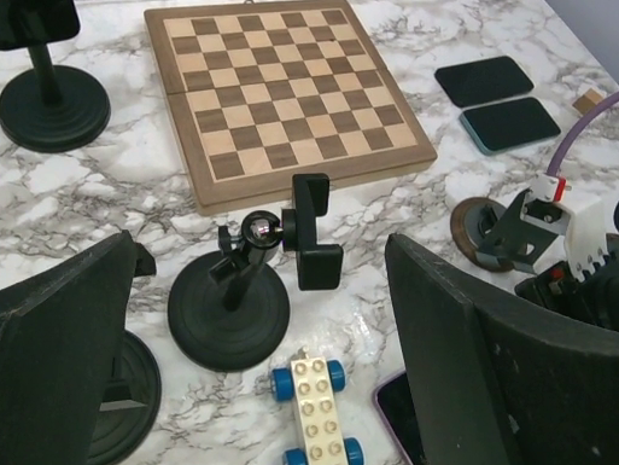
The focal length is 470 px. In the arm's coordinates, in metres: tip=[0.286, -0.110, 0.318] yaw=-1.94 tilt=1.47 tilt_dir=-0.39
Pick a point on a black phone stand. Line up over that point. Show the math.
Black phone stand: at (229, 302)
Where the gripper would land: (201, 406)
Gap right in the picture: about 0.015 m
Gap up in the picture: about 0.079 m
Picture right, in the arm's axes = (cos(yaw), sin(yaw)) = (cos(-1.94), sin(-1.94)) = (-0.361, -0.933)
Picture up, in the arm's axes = (-sin(yaw), cos(yaw)) = (0.933, -0.361)
Move = gap right * picture right + gap up * picture up = 0.015 * (-0.361, -0.933) + 0.079 * (0.933, -0.361) = (0.068, -0.043) m
Target = tip + move = (0.286, -0.110) + (0.068, -0.043) = (0.354, -0.153) m
Distance to move = sqrt(0.068^2 + (-0.043)^2) = 0.080 m
Already lined up (within 0.02 m)? 0.080 >= 0.02, so no
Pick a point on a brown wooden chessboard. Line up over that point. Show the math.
Brown wooden chessboard: at (282, 89)
Where the gripper would land: (201, 406)
Gap right in the picture: about 0.063 m
Gap up in the picture: about 0.344 m
Picture right, in the arm's axes = (cos(yaw), sin(yaw)) = (cos(-1.94), sin(-1.94)) = (-0.361, -0.933)
Picture up, in the arm's axes = (-sin(yaw), cos(yaw)) = (0.933, -0.361)
Move = gap right * picture right + gap up * picture up = 0.063 * (-0.361, -0.933) + 0.344 * (0.933, -0.361) = (0.298, -0.183) m
Target = tip + move = (0.286, -0.110) + (0.298, -0.183) = (0.584, -0.293) m
Distance to move = sqrt(0.298^2 + (-0.183)^2) = 0.350 m
Already lined up (within 0.02 m)? 0.350 >= 0.02, so no
